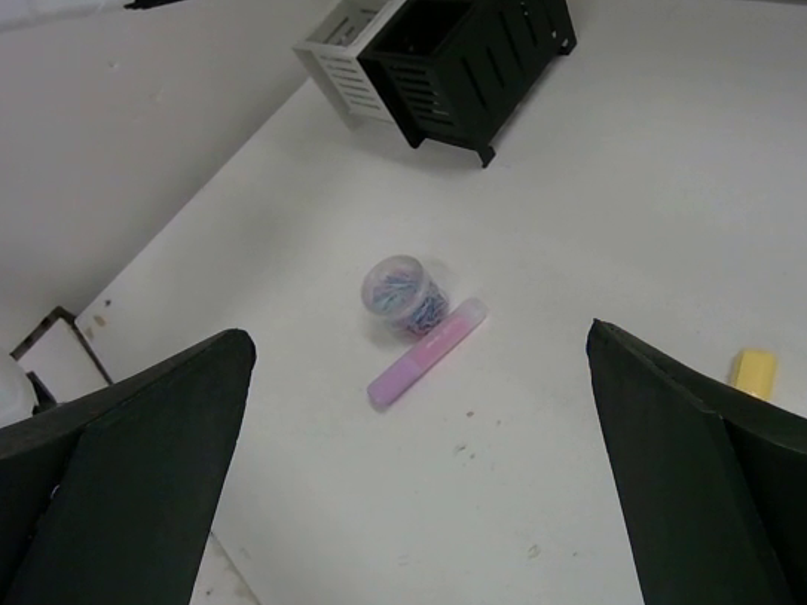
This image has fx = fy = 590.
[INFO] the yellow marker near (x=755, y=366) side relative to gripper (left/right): right
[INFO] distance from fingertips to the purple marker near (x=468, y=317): 346 millimeters
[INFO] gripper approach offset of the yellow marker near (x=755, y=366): 107 millimeters
